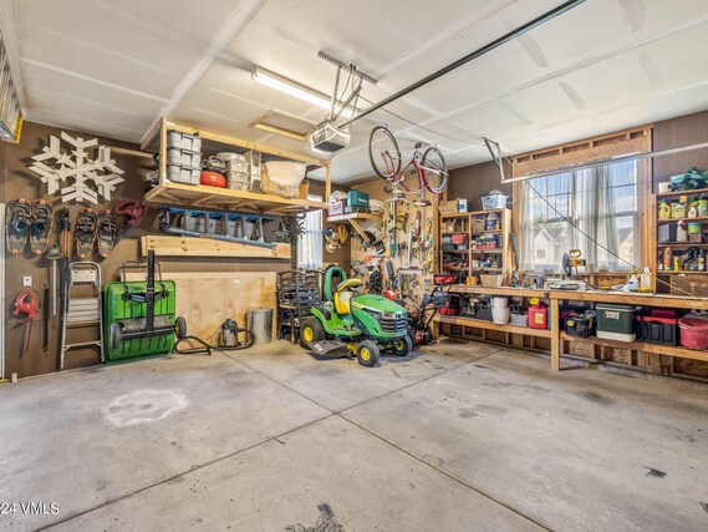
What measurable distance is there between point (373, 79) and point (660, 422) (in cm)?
411

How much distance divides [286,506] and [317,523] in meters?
0.24

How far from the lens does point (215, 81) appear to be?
3594 millimetres

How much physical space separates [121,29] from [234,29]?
2.97ft

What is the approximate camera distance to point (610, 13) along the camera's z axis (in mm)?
2482

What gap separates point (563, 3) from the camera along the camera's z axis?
237 centimetres

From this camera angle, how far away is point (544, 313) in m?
4.78

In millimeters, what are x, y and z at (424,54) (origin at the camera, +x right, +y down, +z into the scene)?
(630, -1867, 3038)

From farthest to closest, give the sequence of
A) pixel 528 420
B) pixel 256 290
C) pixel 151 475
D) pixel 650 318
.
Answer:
pixel 256 290 → pixel 650 318 → pixel 528 420 → pixel 151 475

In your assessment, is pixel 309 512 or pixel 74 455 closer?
pixel 309 512

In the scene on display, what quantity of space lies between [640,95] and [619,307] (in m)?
2.38

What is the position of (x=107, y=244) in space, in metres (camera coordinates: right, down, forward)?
(-3.42, -0.30, 5.00)

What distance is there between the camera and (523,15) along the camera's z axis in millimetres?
2514

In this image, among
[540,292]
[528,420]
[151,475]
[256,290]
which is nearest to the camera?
[151,475]

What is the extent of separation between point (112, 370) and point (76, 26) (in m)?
3.77

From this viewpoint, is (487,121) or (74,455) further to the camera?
(487,121)

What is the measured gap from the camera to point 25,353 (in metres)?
4.50

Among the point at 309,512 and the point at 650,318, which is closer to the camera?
the point at 309,512

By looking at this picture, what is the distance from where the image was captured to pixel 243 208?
6150 millimetres

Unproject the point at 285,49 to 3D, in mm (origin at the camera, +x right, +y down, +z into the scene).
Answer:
(-581, -1859, 3010)

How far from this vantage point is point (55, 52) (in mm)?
3167

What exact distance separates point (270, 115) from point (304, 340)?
10.9 feet

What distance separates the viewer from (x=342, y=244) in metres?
8.06
